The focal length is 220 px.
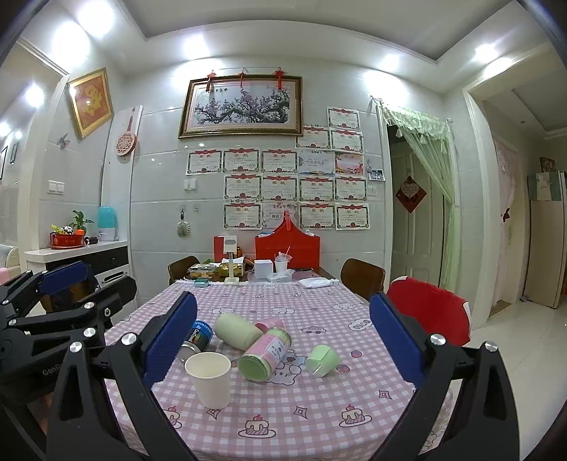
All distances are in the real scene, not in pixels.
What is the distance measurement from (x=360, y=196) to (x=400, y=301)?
102.8 centimetres

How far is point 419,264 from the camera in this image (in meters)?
2.101

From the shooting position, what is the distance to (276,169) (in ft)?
5.127

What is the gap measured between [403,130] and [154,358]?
6.943 ft

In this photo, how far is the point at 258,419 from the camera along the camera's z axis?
25.0cm

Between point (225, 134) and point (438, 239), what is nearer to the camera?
point (225, 134)

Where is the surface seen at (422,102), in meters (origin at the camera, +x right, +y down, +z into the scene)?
(1.439, -1.329, 1.654)

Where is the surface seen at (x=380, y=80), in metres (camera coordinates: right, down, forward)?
(0.941, -1.445, 1.605)

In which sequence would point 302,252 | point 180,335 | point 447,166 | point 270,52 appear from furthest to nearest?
point 447,166 > point 270,52 > point 302,252 > point 180,335

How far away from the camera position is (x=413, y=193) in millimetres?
2141

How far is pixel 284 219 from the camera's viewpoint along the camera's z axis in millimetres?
1463

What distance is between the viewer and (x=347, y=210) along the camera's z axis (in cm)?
161.4

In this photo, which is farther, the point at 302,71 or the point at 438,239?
the point at 438,239

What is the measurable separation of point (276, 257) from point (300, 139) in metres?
0.935

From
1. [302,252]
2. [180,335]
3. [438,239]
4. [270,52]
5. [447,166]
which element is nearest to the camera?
[180,335]

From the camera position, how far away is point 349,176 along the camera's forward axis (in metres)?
1.606

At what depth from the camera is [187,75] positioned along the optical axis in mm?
1457

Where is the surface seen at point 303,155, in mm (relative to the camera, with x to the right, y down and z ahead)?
(150, -557, 1573)

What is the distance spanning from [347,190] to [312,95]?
2.774ft

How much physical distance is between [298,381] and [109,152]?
6.929 feet

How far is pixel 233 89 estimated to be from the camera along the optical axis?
4.896 ft

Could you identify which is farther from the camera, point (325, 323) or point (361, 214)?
point (361, 214)

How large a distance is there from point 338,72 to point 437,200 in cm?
160.5
